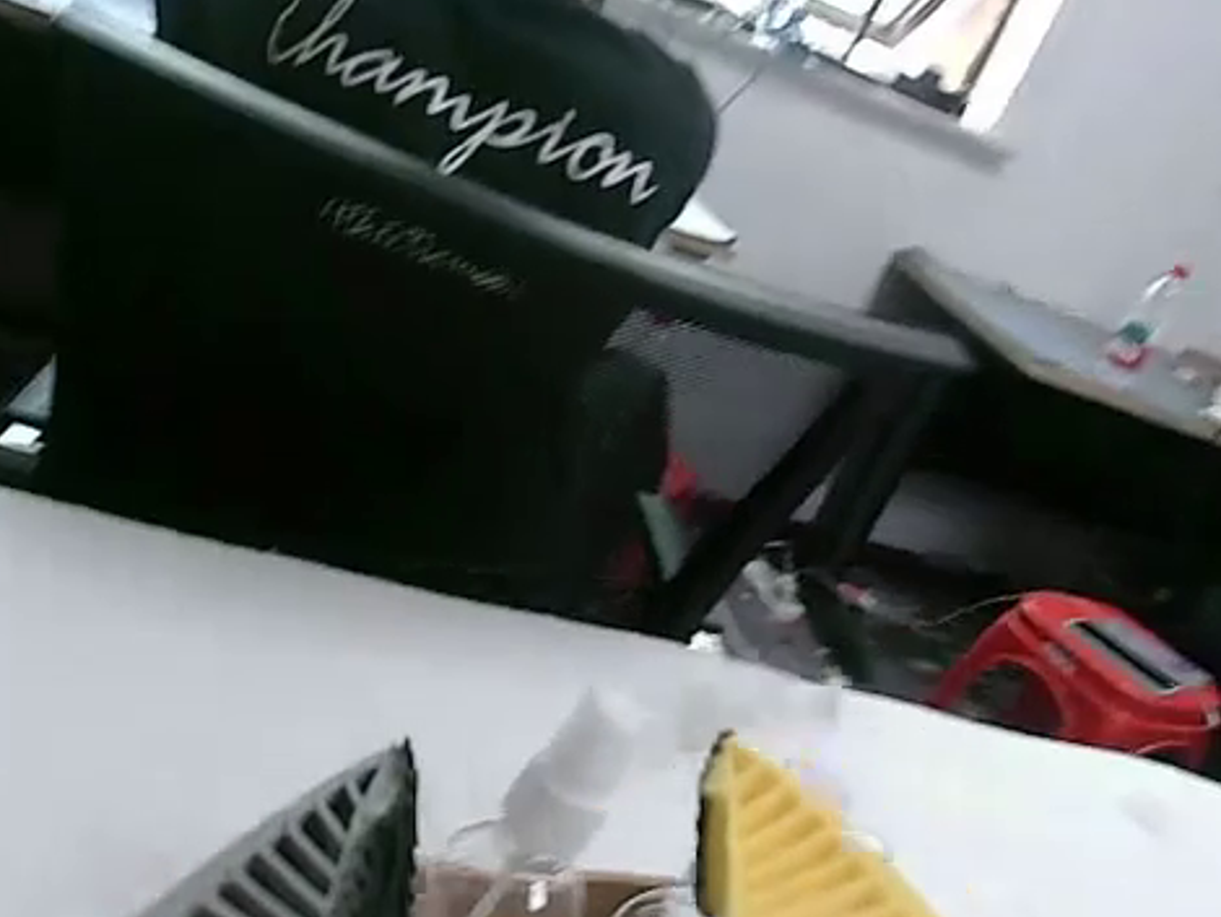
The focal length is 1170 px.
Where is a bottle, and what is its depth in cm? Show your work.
Pixel: (1128, 344)
Edges: (1119, 368), (1168, 270)
Apparent span = √((1168 − 1119)² + (368 − 270)²) = 110 px
Actual span ≈ 15.2 cm
Distance from the camera = focal length × actual span / apparent span = 1170 × 15.2 / 110 = 161.7 cm
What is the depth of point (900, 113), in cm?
193.6
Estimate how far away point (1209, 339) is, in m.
2.113
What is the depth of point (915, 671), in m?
2.018
